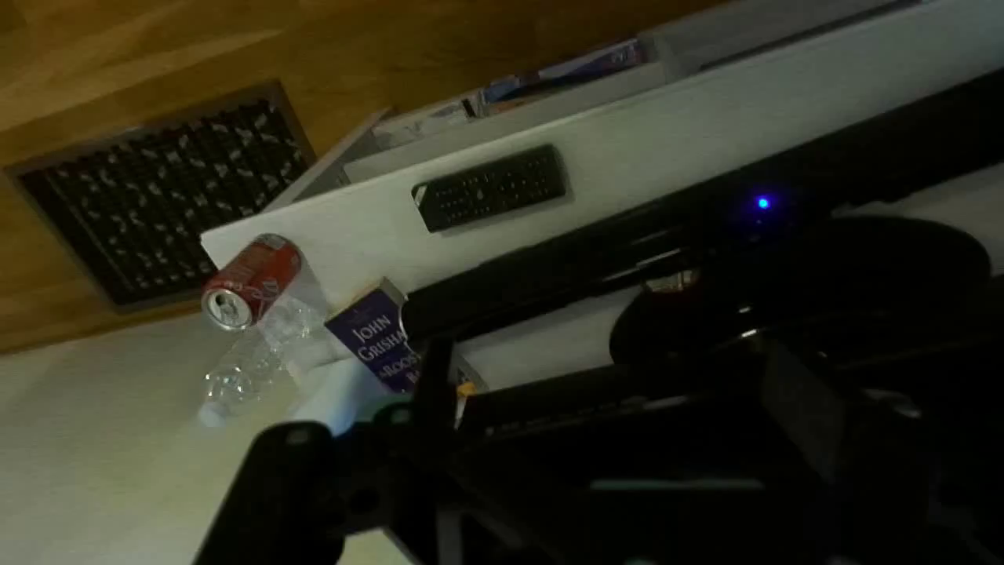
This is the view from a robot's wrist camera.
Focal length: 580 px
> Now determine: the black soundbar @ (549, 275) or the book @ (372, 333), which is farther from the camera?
The book is farther.
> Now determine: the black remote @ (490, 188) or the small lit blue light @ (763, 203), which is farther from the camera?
The black remote is farther.
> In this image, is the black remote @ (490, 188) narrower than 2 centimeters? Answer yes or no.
No.
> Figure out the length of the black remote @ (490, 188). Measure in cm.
Estimated 16.6 centimeters.
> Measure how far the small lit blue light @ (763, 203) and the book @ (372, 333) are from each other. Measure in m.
My estimate is 0.479 meters.
